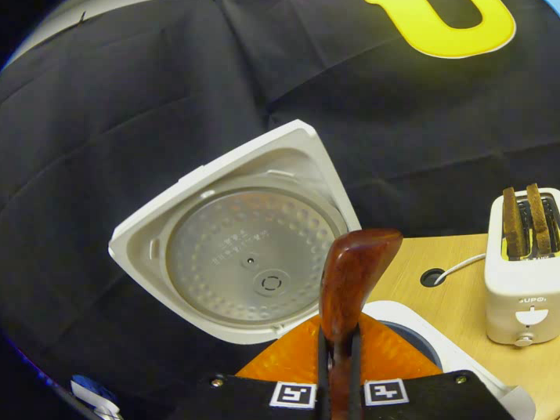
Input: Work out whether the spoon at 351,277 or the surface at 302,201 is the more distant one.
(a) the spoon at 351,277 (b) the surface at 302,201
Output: b
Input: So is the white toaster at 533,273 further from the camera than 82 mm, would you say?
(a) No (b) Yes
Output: b
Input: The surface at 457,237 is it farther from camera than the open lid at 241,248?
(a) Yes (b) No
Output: a
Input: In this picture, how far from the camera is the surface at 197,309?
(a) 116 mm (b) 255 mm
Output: b
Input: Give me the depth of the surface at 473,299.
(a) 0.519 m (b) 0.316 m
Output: b
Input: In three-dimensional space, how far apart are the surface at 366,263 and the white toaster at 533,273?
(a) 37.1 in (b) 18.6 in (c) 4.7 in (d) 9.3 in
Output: d
